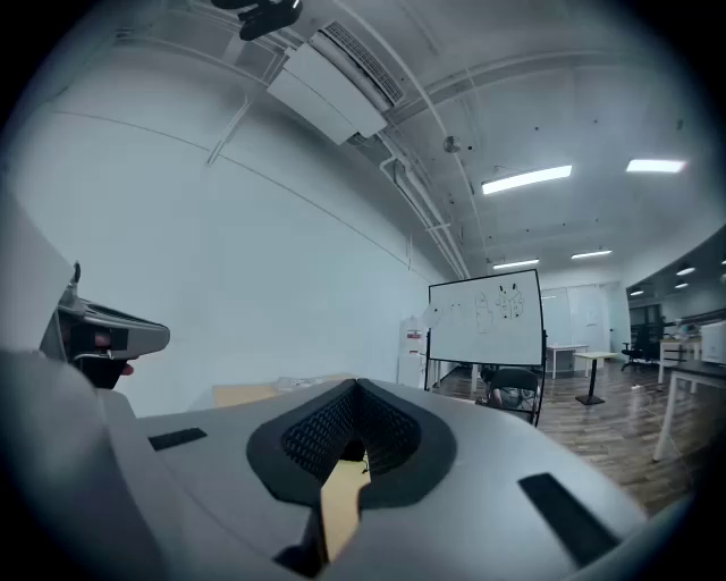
Are the camera and the spot at 425,165 separated by more than 0.9m? (Y/N) -> Y
How far is the spot at 414,254 from where the picture was taken in meters? -> 2.64m
How much distance lies between the spot at 349,257 and the spot at 319,246, point to point in meters? -> 0.33m
Estimate the real-world distance between the spot at 425,165 and the spot at 414,254. Give it in meters. -> 1.43m
Find the depth of the spot at 331,326. Give it in meters. -> 1.31m
I want to know how far the spot at 319,246 is from the camera. Give it in meters. -> 1.28m
